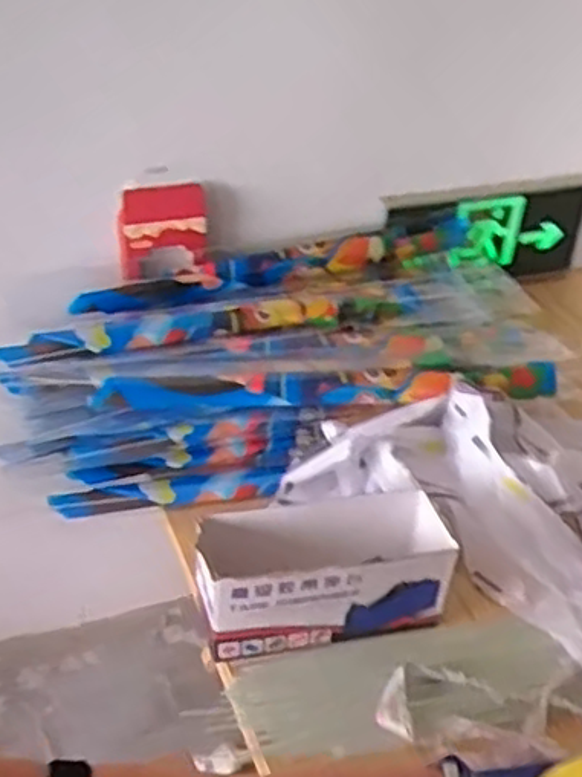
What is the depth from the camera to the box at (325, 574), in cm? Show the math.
Edges: (195, 587), (458, 548)
Real size across the view: about 23.5 cm
Apparent size = sqrt((458 - 195)^2 + (587 - 548)^2) = 266 px
Focal length: about 890 px
Depth = focal length * real size / apparent size = 890 * 23.5 / 266 = 78.6 cm
